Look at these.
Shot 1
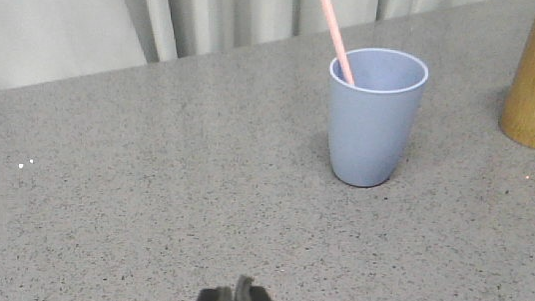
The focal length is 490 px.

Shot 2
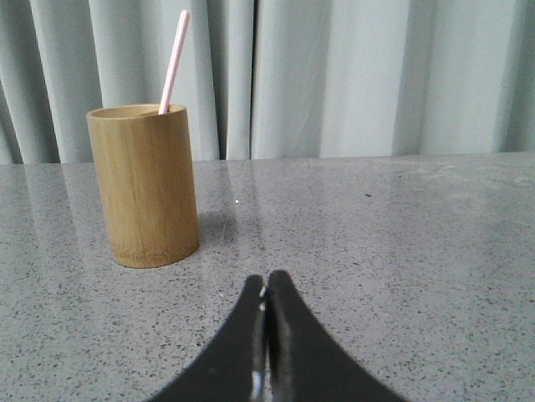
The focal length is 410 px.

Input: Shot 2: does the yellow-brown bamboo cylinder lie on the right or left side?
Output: Left.
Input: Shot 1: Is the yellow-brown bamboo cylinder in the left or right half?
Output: Right.
